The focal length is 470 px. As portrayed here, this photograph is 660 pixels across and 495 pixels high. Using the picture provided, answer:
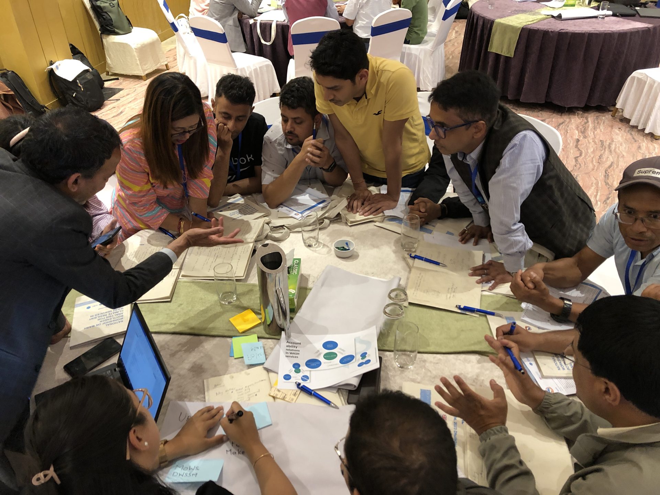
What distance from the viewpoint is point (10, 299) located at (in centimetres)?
129

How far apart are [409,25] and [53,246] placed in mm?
4043

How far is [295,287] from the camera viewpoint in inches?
65.7

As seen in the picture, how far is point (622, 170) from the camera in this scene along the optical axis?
12.8 ft

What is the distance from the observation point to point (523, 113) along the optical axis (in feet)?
16.1

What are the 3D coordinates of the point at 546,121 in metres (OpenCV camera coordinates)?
(2.17, -1.26, 4.70)

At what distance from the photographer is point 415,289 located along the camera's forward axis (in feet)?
5.50

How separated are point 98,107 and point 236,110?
392cm

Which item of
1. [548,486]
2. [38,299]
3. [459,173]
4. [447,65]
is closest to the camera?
[548,486]

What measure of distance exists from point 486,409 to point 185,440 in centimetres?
78

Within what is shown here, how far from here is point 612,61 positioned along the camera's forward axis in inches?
177

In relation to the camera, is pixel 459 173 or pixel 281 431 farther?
pixel 459 173

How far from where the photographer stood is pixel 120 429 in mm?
912

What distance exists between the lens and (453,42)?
7027mm

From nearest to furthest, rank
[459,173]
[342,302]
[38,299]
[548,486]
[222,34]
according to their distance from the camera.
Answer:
[548,486] → [38,299] → [342,302] → [459,173] → [222,34]

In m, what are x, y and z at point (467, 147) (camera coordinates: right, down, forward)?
(0.52, -0.38, 1.77)

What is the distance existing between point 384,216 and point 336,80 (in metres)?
0.63

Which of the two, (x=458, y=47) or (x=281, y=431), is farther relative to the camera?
(x=458, y=47)

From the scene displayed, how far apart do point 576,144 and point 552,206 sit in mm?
3070

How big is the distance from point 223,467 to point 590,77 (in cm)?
494

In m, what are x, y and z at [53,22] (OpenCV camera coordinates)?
(-3.06, -2.49, 5.16)

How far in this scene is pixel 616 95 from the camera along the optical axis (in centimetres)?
473
